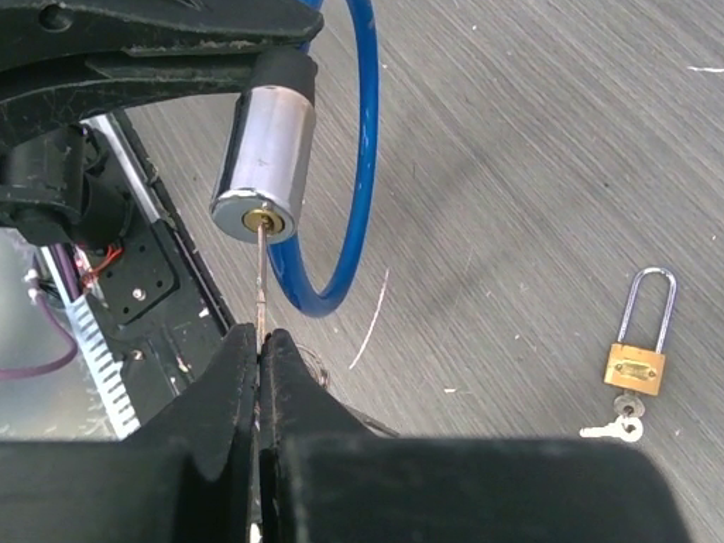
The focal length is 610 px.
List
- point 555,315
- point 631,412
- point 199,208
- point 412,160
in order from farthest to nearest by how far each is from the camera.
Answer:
1. point 199,208
2. point 412,160
3. point 555,315
4. point 631,412

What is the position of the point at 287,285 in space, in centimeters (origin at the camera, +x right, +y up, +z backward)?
(-3.1, -0.6, -24.2)

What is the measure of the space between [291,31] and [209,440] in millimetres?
145

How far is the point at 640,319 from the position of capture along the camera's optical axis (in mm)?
412

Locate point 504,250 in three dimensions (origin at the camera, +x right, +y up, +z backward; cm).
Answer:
(9.6, 1.5, -44.4)

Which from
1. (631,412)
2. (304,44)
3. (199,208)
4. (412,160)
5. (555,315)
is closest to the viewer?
(304,44)

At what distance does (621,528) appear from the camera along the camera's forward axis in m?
0.034

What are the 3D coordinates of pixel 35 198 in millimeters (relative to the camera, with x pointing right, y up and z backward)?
(-232, 52, -405)

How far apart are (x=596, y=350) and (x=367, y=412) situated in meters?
0.156

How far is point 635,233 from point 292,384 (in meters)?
0.375

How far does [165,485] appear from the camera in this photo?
3.7 centimetres

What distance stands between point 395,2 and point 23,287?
0.436 meters

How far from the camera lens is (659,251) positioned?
0.418 m

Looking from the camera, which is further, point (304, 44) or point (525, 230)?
point (525, 230)

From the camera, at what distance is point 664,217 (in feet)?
1.383

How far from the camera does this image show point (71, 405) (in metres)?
0.514

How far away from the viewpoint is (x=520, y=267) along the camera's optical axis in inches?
17.27

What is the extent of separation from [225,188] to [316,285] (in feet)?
1.058

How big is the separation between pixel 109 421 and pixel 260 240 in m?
0.411

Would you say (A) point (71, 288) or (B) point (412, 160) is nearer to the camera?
(B) point (412, 160)

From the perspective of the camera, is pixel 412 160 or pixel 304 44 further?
pixel 412 160

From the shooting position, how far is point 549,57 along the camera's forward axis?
0.466m

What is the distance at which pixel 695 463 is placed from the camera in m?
0.388
